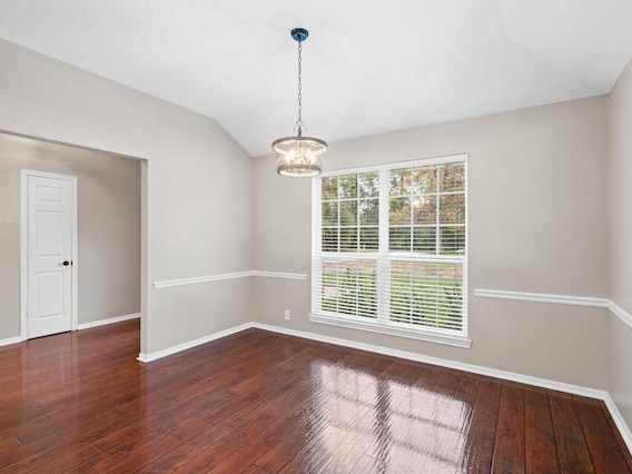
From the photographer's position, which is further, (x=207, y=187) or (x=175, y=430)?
(x=207, y=187)

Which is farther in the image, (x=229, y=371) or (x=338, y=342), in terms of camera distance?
(x=338, y=342)

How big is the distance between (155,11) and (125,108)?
4.65 feet

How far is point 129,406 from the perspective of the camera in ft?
9.00

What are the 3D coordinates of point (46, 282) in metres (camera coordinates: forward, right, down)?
(4.68, -3.71, 0.62)

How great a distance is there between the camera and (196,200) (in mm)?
4271

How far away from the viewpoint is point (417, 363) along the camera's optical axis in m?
3.64

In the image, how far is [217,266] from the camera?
15.0 feet

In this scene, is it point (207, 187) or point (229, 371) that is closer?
point (229, 371)

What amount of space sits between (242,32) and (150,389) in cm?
314

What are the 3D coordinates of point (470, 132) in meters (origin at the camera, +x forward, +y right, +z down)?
(3.42, 1.58, -1.06)

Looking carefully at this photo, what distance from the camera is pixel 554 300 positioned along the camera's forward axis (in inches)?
118

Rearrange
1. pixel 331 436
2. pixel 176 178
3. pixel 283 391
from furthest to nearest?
pixel 176 178, pixel 283 391, pixel 331 436

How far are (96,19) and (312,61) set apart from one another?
1669 millimetres

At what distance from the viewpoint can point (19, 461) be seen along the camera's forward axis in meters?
2.08

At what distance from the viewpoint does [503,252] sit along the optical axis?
10.6 feet

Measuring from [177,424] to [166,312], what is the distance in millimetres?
1689

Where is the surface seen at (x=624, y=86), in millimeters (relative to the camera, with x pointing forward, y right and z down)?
(2386, 2219, -1083)

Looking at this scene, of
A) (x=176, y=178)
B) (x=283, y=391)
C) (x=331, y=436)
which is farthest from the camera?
(x=176, y=178)

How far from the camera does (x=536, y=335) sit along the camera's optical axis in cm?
308

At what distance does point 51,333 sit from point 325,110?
4753 mm

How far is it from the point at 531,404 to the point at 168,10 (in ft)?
13.5

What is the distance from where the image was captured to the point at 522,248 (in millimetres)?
3148
